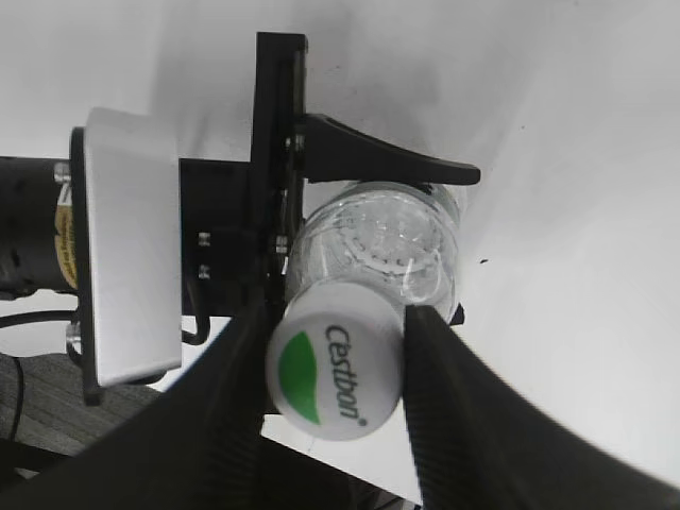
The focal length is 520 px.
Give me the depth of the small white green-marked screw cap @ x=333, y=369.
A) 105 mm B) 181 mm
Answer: A
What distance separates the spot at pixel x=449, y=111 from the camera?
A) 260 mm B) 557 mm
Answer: A
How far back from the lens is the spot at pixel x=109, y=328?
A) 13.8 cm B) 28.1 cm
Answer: A
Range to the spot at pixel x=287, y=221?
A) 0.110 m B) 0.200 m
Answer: B
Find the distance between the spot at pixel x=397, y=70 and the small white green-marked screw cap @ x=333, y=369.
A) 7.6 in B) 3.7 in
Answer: A
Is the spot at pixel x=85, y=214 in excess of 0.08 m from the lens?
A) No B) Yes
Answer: B
